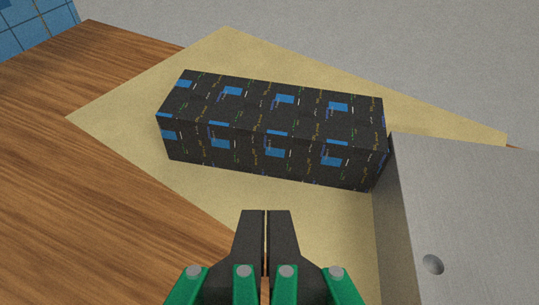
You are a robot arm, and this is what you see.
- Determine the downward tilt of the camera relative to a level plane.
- 49°.
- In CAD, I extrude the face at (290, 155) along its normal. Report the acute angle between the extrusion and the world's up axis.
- 90°.
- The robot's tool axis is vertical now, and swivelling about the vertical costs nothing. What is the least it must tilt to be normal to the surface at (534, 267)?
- 0°.
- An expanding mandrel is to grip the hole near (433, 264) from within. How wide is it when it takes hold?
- 0.015 m.
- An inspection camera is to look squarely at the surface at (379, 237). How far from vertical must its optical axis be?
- 90°.
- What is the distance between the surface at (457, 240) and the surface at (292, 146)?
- 0.163 m.
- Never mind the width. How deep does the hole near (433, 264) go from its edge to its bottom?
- 0.006 m.
